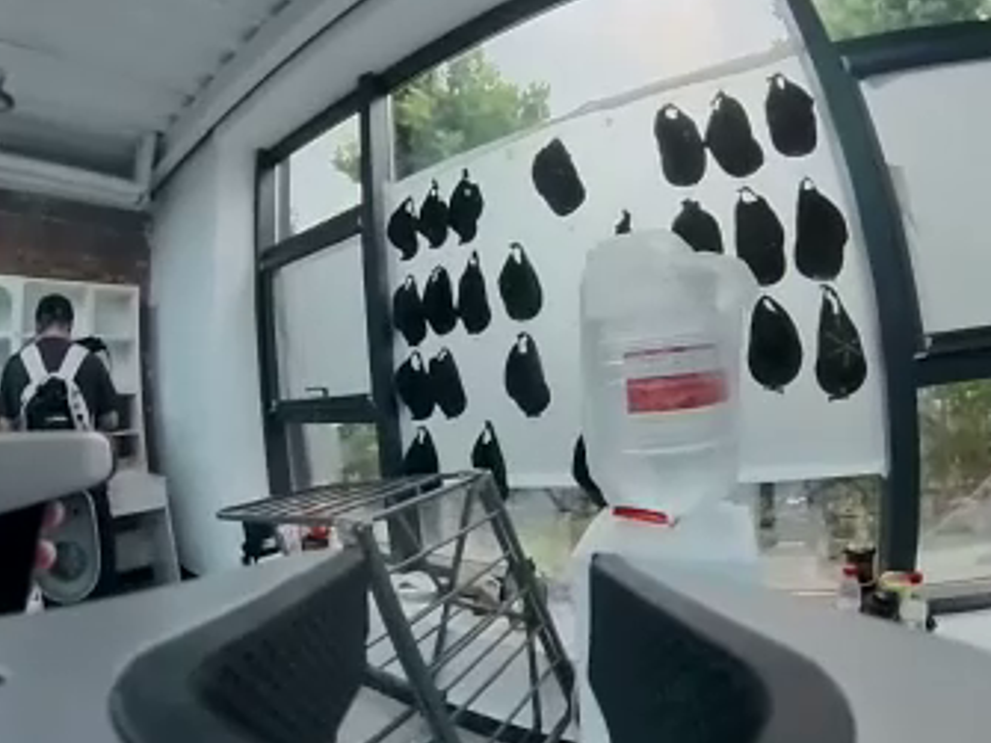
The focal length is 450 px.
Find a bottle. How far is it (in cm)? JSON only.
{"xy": [664, 309], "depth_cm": 66.5}
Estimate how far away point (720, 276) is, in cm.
63.8
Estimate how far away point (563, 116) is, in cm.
140.4
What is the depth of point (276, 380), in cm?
217.3
